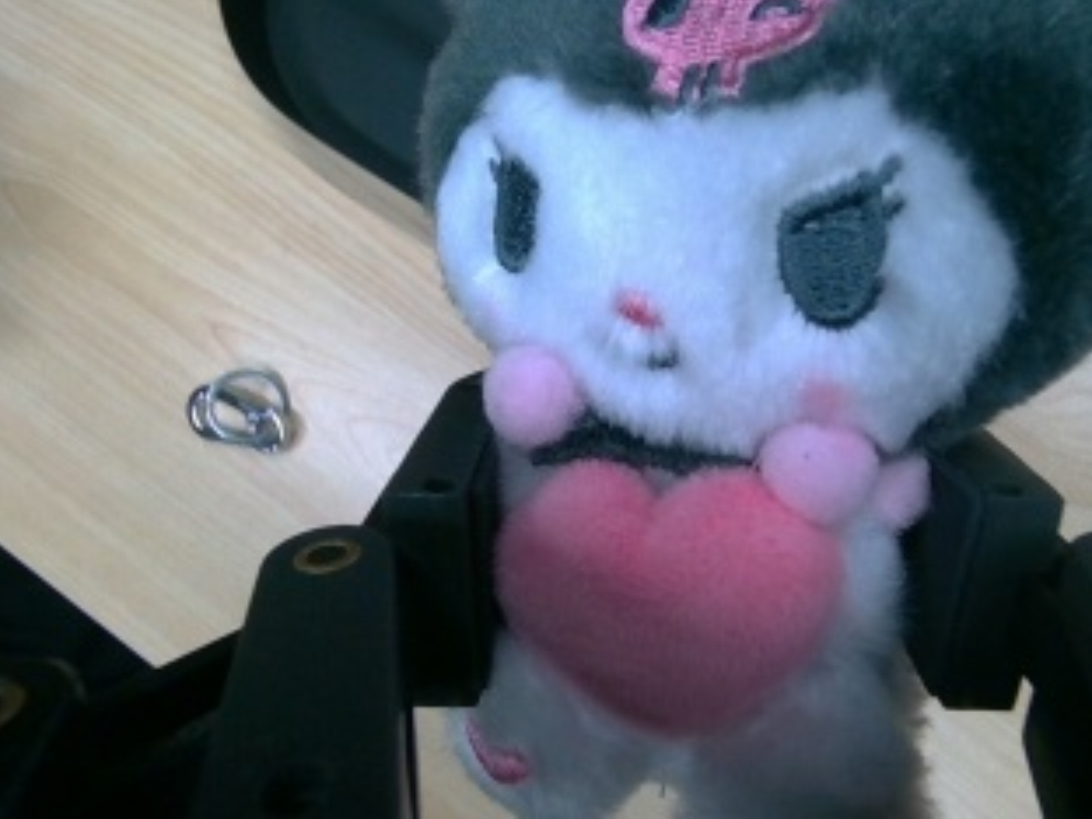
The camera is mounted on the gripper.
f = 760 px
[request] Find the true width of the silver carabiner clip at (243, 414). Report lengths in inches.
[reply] Probably around 1.2 in.
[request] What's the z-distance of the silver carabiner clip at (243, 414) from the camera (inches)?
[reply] It's about 12.5 in away.
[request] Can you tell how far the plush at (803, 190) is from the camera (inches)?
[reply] It's about 2.5 in away.
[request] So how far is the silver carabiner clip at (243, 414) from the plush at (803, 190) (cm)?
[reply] About 30.7 cm, straight-line.
